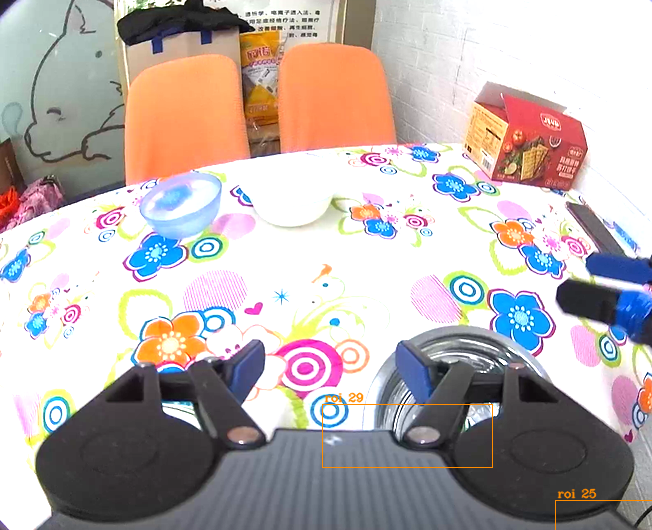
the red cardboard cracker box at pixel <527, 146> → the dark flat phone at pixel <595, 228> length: 18.9 cm.
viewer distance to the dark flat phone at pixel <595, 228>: 37.1 cm.
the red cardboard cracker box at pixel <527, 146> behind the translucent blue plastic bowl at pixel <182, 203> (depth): 6.4 cm.
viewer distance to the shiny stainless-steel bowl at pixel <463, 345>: 19.7 cm.
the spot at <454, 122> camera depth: 80.3 cm.
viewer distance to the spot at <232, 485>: 4.4 cm.
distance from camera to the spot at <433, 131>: 91.7 cm.
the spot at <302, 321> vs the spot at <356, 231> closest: The spot at <302, 321>.
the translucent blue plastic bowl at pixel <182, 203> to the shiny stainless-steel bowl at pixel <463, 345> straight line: 33.8 cm.
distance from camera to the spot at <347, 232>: 33.8 cm.
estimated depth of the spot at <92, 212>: 35.3 cm.
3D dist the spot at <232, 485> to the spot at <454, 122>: 98.5 cm.
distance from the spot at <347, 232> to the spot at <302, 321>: 12.6 cm.
